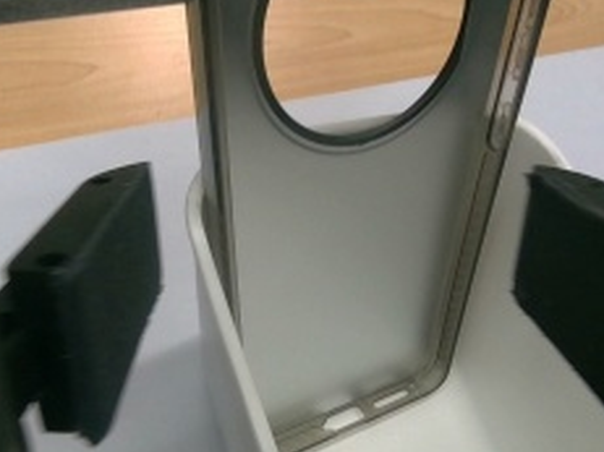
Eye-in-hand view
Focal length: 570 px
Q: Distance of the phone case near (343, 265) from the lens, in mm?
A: 153 mm.
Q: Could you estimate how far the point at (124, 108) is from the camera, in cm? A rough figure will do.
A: 28 cm.
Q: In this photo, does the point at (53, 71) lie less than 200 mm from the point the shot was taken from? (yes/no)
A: No.
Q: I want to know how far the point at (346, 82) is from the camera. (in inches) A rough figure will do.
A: 12 in.
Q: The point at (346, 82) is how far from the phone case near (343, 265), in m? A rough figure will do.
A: 0.18 m.
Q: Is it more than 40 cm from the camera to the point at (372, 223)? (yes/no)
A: No.
